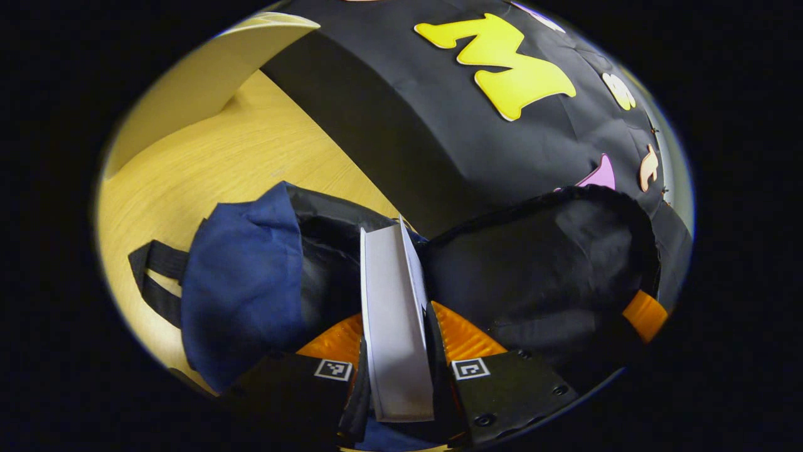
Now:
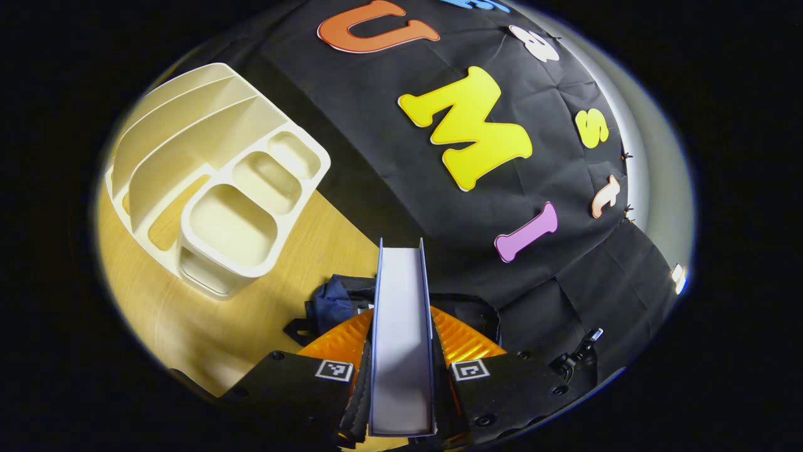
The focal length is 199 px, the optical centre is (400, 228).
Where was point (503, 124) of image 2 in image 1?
[536, 59]
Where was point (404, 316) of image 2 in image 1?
moved
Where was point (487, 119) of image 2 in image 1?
[517, 51]
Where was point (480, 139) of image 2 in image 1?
[516, 67]
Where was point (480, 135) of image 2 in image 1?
[514, 63]
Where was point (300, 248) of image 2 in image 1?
[249, 152]
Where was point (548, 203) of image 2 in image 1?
[605, 156]
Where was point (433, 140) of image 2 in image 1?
[460, 60]
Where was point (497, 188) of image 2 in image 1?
[546, 125]
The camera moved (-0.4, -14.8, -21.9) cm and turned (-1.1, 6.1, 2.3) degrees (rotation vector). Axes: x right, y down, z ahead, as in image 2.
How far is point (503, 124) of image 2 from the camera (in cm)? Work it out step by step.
Match in image 1: (536, 59)
Lens distortion: too large to triangulate
Depth by eye ≈ 43.3 cm
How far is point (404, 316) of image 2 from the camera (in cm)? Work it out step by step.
Match in image 1: it moved, so can't triangulate
Depth by eye ≈ 11.0 cm
